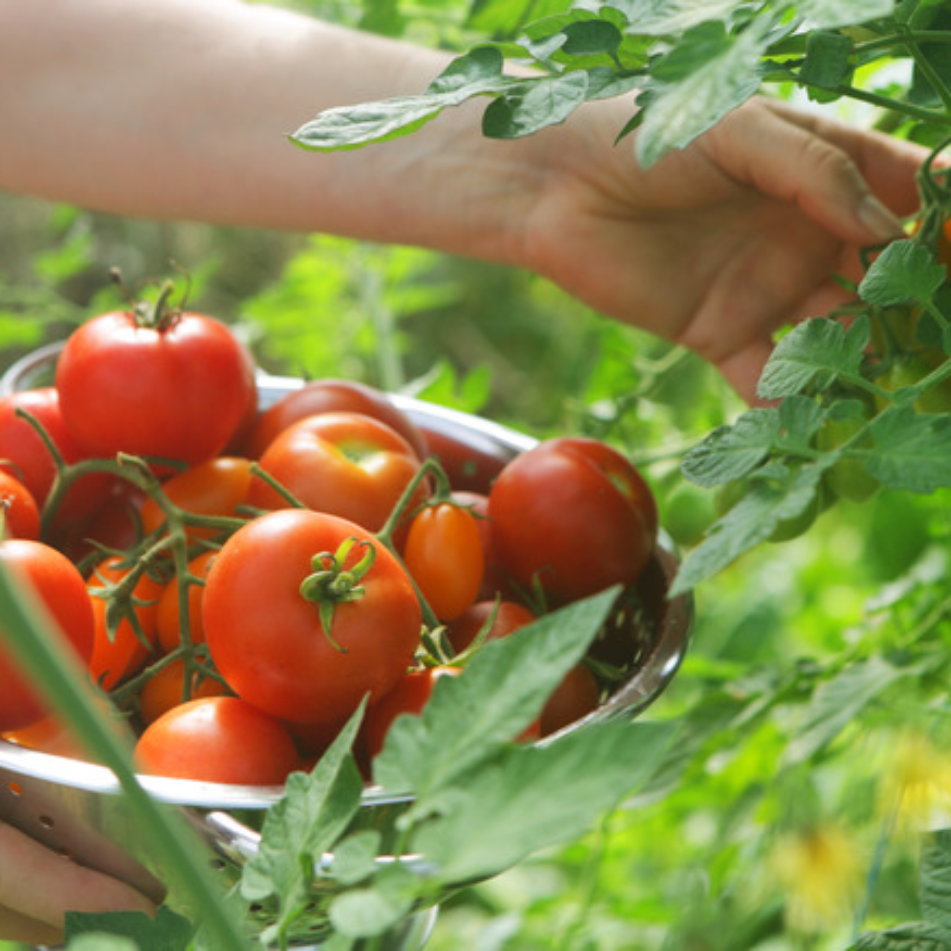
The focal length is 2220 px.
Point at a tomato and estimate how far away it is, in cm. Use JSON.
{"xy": [294, 606], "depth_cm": 67.7}
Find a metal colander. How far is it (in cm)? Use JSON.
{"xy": [213, 808], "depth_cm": 61.4}
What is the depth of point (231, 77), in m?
0.960
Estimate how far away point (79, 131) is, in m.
1.007
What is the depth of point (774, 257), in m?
0.869
